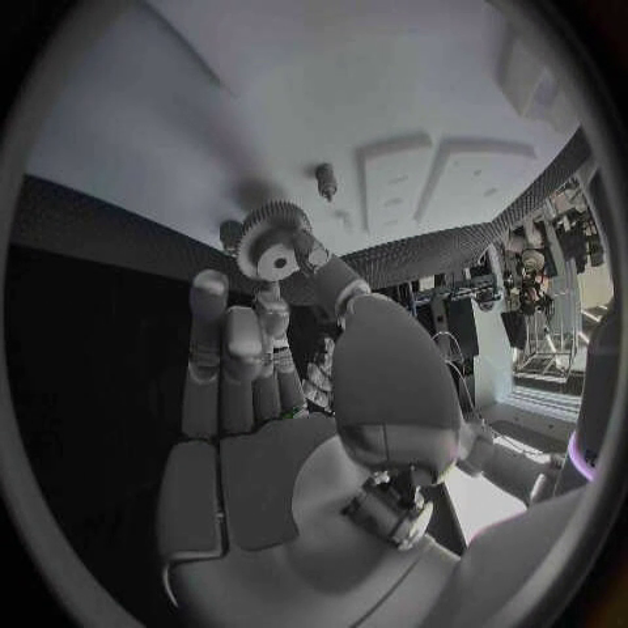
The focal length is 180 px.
The spot at pixel 435,295 has a depth from the camera of 87.1 centimeters.
The spot at pixel 175,236 lies at roughly 13.8 centimeters from the camera.
From the viewpoint of this photo, the spot at pixel 266,246 is 11.6 centimeters away.
Relative to the camera, the spot at pixel 356,206 sits at a depth of 15.5 centimeters.
The estimated depth of the spot at pixel 238,276 from the camera is 27.8 centimeters.
Comparing the spot at pixel 236,223 and the spot at pixel 237,173, the more distant object is the spot at pixel 236,223.
Taking depth into account, the spot at pixel 237,173 and the spot at pixel 266,246 are 4.6 centimeters apart.
